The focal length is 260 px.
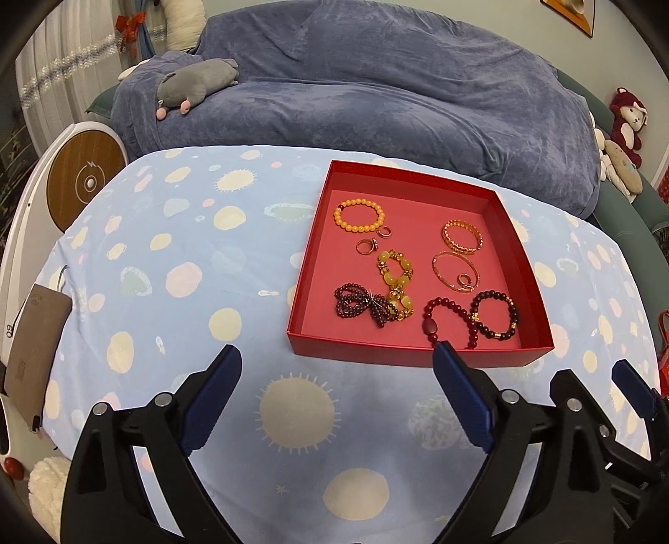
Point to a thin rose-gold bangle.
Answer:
[455,269]

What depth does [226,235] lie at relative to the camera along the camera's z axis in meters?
0.295

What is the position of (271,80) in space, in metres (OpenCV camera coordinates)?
(-0.312, -0.943, 0.984)

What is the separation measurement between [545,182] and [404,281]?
3.122 feet

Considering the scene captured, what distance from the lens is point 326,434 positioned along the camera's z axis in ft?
0.574

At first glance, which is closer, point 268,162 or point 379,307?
point 379,307

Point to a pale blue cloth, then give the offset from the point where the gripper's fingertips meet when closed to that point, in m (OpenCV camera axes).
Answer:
[167,268], offset (-0.198, -0.039, 0.130)

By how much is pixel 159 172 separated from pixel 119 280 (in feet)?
0.875

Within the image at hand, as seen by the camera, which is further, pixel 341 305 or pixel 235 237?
pixel 235 237

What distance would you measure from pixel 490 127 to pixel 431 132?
1.084 feet

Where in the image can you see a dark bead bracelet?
(498,314)

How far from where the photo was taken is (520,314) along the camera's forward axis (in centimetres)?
23.1

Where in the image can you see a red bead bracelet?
(450, 320)

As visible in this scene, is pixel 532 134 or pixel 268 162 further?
pixel 532 134

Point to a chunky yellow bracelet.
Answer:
(396, 281)

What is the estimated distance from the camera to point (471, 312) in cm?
24.5

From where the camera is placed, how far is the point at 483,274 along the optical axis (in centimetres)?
27.7

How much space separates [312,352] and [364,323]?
0.060 metres

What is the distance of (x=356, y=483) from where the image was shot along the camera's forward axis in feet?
0.491

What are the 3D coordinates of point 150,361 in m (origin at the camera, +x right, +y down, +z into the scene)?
(-0.181, 0.088, 0.194)

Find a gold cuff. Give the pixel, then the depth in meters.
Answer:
[462, 237], 0.312 meters

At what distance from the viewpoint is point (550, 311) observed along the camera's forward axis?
24.7 cm

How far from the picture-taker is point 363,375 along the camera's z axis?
206mm
